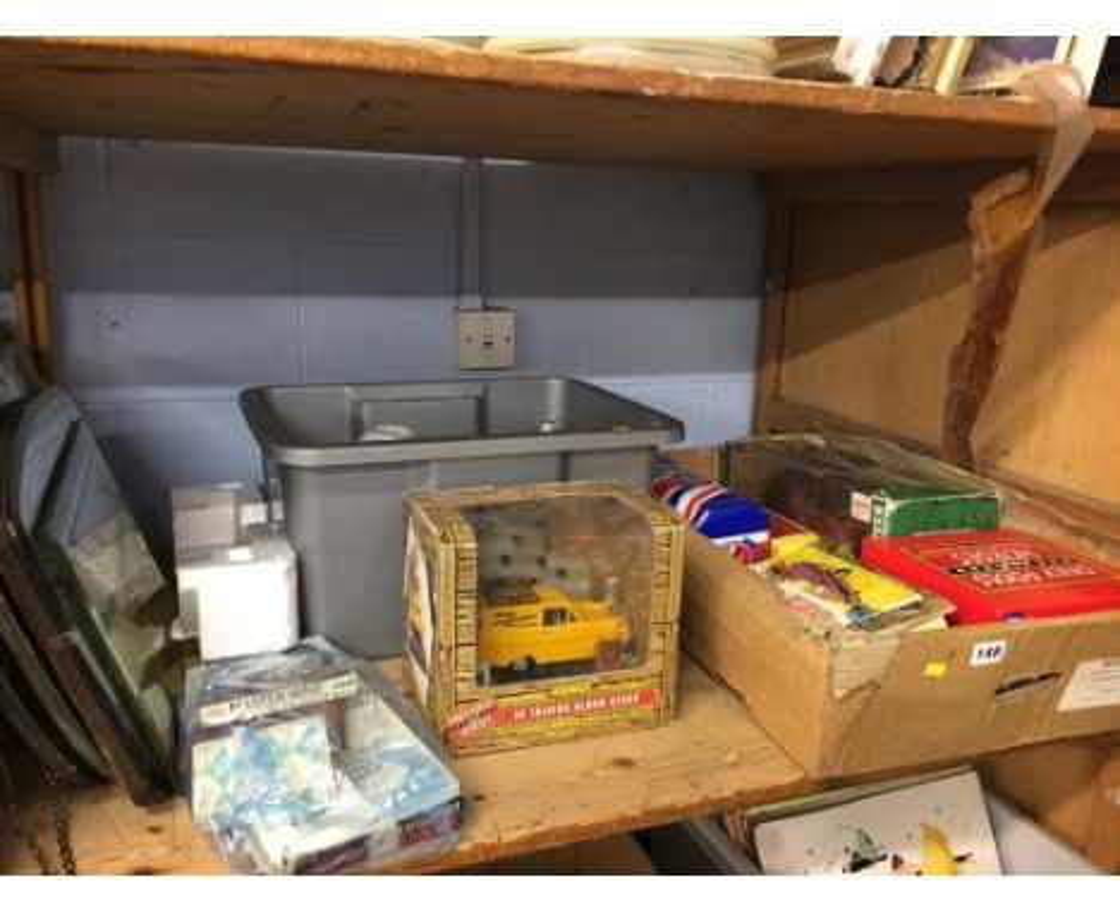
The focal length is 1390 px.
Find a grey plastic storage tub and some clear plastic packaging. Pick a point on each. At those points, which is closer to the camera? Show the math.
Grey plastic storage tub: at (424, 451), depth ≈ 116.7 cm
Clear plastic packaging: at (312, 764), depth ≈ 101.2 cm
Compare the depths: 101.2 < 116.7
Answer: clear plastic packaging
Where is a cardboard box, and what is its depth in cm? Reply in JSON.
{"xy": [542, 611], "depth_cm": 115.6}
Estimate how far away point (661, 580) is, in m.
1.124
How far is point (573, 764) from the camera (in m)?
1.092
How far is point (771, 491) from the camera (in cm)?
146.7
